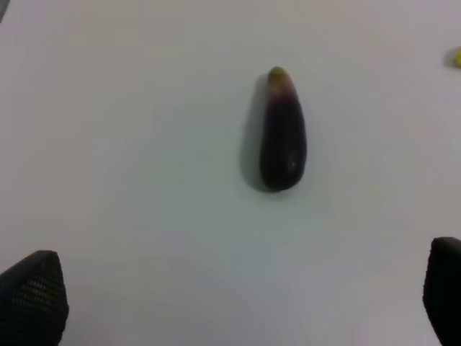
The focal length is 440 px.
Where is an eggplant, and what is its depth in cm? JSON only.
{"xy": [284, 145], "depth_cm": 39.7}
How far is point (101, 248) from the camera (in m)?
0.383
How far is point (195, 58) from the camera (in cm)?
51.4
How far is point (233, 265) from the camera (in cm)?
37.7
